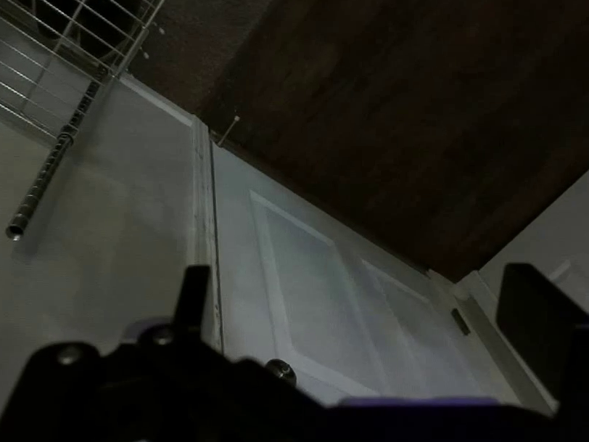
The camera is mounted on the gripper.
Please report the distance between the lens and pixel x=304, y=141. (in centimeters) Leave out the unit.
157.6
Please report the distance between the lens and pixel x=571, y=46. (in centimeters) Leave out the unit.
156.4
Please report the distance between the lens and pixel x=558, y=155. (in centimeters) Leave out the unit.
174.2
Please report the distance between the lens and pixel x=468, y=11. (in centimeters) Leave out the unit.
146.6
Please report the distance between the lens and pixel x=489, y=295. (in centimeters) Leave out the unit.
184.9
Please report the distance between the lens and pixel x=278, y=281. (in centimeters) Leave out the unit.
111.7
